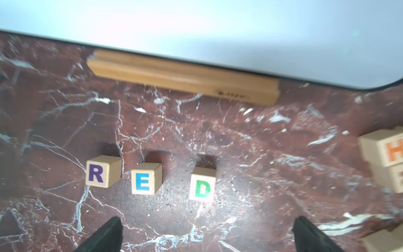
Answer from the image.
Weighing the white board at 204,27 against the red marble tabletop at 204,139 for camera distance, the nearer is the white board.
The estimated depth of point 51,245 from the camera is 0.268 m.
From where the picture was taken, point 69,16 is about 0.157 m away.
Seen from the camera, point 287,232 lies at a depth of 0.231 m.
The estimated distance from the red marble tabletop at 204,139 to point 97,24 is 0.160 m.
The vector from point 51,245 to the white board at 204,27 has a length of 0.353 m.
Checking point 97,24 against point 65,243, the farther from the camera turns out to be point 65,243.
